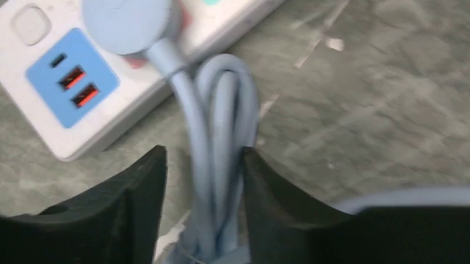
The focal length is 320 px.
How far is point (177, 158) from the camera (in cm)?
16.7
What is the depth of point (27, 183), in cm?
17.9
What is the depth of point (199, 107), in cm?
12.6
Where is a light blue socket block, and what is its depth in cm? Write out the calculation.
Location: (44, 75)
Edges: (49, 50), (94, 106)
Size in the image = √((94 - 49)² + (106 - 50)²) = 72 px
Physical size ≈ 3.4 cm
Distance = focal length × physical size / size in the image = 320 × 3.4 / 72 = 15.1 cm
